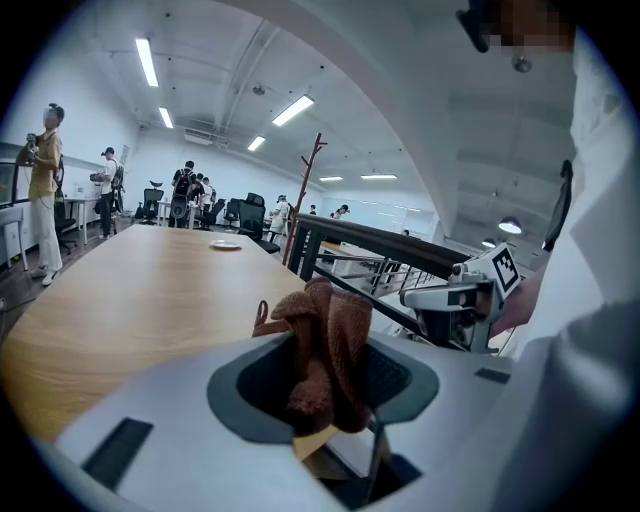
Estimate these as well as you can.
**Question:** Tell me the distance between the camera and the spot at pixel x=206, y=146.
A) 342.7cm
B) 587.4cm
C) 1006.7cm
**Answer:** A) 342.7cm

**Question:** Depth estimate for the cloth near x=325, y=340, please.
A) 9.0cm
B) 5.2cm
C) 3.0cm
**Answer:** A) 9.0cm

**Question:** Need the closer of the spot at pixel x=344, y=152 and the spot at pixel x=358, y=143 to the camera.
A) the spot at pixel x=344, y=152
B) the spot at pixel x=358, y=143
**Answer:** B) the spot at pixel x=358, y=143

